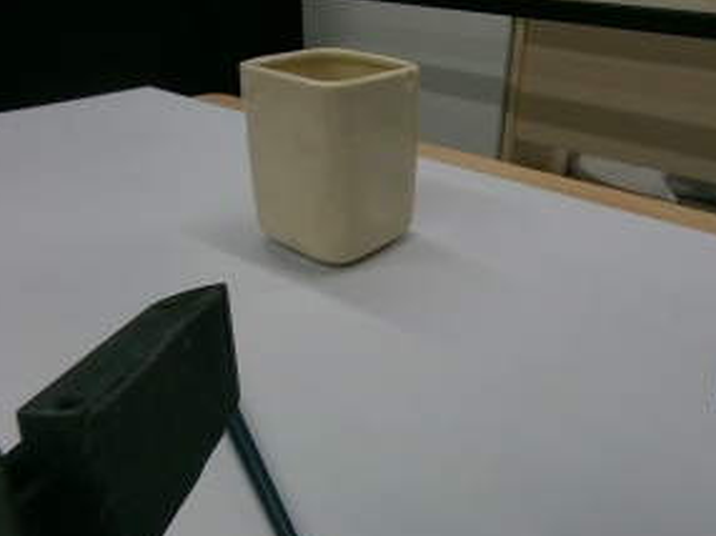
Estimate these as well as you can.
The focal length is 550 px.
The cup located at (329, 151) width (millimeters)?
96 millimeters.
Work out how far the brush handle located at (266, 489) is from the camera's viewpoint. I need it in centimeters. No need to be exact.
18 centimeters.
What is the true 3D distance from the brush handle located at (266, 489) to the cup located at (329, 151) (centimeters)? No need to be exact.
16 centimeters.
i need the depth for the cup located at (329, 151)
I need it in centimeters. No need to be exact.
28 centimeters.
